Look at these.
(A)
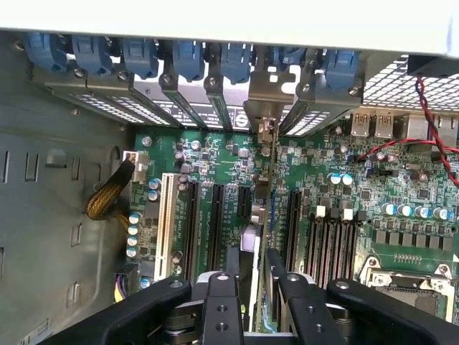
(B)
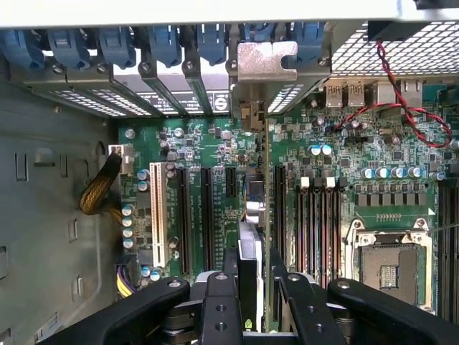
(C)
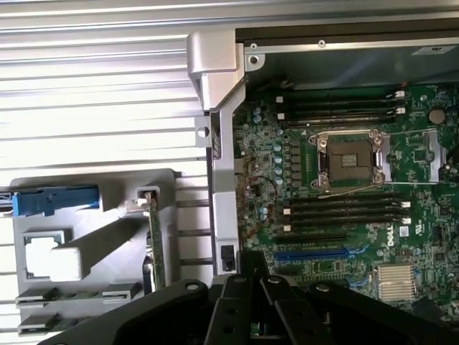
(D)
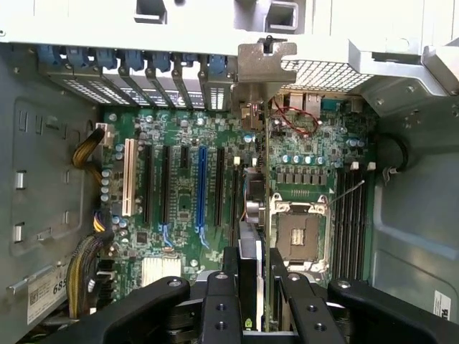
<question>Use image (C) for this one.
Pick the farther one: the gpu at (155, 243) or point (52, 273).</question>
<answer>The gpu at (155, 243).</answer>
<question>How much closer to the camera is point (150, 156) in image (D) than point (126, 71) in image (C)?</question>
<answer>0.049 metres.</answer>
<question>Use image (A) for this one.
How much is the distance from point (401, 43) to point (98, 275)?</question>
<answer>0.227 metres.</answer>
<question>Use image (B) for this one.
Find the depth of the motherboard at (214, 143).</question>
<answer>0.240 metres.</answer>
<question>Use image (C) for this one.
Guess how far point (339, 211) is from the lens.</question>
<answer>0.354 metres.</answer>
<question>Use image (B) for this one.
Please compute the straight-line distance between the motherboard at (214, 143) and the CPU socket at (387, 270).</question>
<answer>0.186 metres.</answer>
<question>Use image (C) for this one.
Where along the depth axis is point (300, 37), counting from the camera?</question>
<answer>0.203 metres.</answer>
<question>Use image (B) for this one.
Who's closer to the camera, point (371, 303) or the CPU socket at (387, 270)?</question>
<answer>Point (371, 303).</answer>
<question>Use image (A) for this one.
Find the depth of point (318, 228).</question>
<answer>0.227 metres.</answer>
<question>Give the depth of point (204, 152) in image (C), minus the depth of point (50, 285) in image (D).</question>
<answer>0.129 metres.</answer>
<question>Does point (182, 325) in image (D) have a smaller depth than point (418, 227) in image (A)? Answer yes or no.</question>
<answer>Yes.</answer>
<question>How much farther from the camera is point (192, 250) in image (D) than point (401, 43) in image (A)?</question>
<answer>0.248 metres.</answer>
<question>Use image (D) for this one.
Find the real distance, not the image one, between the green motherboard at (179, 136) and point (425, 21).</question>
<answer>0.340 metres.</answer>
